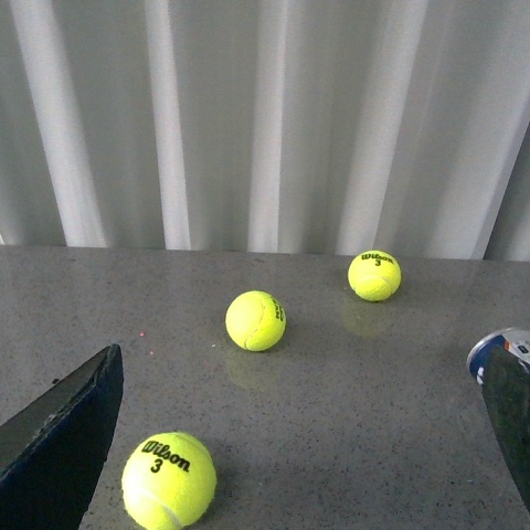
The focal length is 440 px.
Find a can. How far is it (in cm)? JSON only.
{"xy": [518, 341], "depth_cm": 42.3}
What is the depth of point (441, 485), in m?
0.374
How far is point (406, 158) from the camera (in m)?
0.636
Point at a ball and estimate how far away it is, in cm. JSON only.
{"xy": [169, 479], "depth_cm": 30.6}
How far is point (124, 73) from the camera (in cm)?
58.8
